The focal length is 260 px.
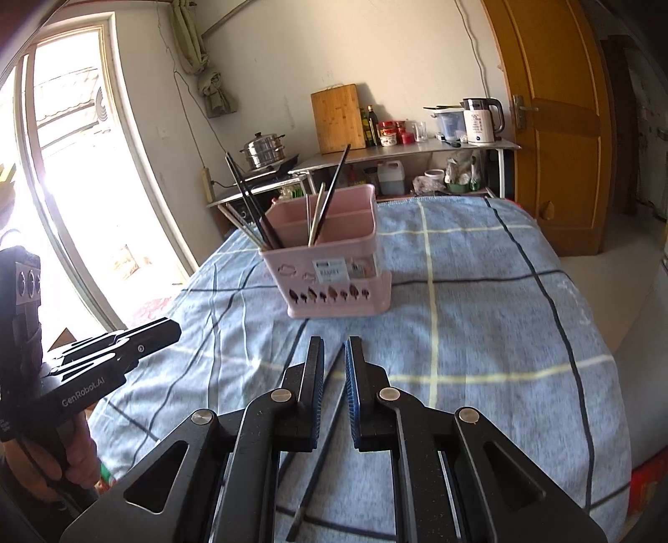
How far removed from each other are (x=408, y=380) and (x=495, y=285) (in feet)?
0.599

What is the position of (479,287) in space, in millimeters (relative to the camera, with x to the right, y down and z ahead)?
(196, 9, 304)

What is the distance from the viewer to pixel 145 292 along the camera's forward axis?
240.6cm

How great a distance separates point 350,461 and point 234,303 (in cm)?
32.7

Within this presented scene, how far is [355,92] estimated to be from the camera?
1.250 meters

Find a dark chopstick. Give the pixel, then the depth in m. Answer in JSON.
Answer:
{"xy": [325, 446], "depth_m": 0.201}

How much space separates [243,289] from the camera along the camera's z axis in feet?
1.500

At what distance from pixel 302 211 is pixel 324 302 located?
0.435ft

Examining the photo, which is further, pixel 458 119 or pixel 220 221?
pixel 220 221

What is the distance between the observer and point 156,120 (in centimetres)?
103.3

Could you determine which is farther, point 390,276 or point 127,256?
point 127,256

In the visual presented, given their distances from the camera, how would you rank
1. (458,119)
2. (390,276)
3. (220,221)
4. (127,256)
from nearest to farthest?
(390,276) → (458,119) → (220,221) → (127,256)

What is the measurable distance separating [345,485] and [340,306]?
0.715 feet

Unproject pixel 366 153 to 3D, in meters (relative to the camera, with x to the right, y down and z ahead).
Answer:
(0.190, -0.706, 1.293)

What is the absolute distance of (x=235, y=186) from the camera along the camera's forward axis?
1.604m

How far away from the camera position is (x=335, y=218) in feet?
1.010

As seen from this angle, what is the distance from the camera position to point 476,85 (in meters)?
1.029

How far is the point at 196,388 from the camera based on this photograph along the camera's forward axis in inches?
11.39
